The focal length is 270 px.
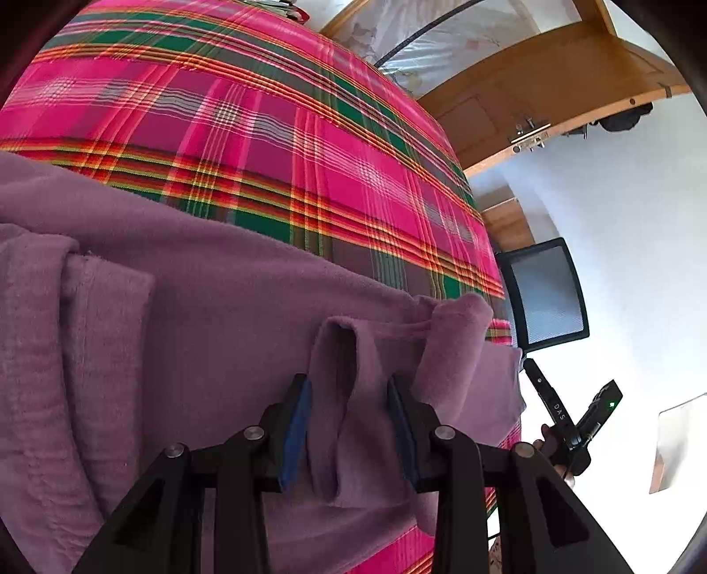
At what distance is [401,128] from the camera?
0.323 metres

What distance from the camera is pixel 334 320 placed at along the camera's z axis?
0.133m

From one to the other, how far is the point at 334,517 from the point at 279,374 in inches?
3.35

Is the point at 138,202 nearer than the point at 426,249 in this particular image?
Yes

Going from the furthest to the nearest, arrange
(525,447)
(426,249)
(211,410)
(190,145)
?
(426,249)
(190,145)
(211,410)
(525,447)

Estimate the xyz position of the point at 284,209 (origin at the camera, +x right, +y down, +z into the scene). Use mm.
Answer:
(-40, -59, 150)

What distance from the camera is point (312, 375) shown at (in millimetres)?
126

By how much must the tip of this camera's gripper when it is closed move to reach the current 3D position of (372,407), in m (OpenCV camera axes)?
(0.011, 0.014, -0.003)

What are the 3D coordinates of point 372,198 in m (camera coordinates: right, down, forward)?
(0.018, -0.092, 0.213)

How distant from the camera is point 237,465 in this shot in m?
0.064

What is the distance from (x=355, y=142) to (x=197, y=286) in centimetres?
20.8

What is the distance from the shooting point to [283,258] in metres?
0.120

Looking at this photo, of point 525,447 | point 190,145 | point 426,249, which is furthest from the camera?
point 426,249

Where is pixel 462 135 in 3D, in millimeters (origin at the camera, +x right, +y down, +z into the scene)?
(484, -751, 925)

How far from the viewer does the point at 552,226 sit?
0.940 m

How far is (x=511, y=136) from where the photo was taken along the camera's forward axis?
68.0 centimetres

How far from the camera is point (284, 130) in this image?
0.548 feet

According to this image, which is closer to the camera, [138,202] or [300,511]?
[138,202]

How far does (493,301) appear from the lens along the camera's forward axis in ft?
1.163

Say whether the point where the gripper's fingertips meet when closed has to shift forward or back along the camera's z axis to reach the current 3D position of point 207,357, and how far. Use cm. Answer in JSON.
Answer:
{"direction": "back", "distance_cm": 3.5}

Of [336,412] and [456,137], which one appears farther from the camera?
[456,137]

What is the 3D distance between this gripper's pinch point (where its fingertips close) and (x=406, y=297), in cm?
7.0

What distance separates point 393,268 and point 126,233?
17.6 centimetres

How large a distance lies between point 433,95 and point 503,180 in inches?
29.86

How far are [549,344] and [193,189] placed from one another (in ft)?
3.827

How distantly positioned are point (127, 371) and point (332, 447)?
102 mm

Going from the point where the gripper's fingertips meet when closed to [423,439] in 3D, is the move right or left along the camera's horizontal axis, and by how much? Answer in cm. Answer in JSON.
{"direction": "right", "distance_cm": 2.5}
